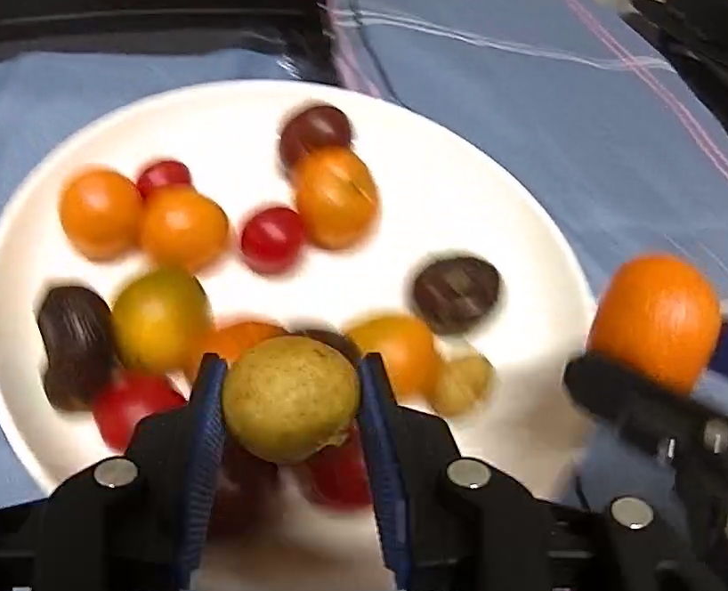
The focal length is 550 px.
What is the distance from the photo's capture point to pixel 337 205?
23.4 cm

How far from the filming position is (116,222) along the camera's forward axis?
203 millimetres

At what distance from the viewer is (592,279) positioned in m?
0.29

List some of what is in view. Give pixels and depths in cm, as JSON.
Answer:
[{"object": "white plate", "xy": [485, 194], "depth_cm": 27.8}, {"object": "small yellow-green fruit", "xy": [291, 396], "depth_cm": 10.8}]

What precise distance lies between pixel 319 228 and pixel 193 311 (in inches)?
3.02

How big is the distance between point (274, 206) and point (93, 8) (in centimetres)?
20.6

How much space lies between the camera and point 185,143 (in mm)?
261

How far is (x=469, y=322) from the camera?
0.757ft

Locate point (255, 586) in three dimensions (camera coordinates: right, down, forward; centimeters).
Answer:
(-2.8, 8.4, 13.8)

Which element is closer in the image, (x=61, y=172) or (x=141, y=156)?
(x=61, y=172)

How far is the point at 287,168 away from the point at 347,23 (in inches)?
9.08

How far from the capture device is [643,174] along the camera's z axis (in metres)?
0.39

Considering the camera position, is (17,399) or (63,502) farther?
(17,399)

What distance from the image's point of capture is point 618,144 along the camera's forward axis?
0.40 metres

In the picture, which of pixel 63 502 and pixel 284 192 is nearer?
pixel 63 502

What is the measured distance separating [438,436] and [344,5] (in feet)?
1.44

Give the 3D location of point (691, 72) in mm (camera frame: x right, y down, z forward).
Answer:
(777, -479, 1026)

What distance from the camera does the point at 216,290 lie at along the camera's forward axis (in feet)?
0.75
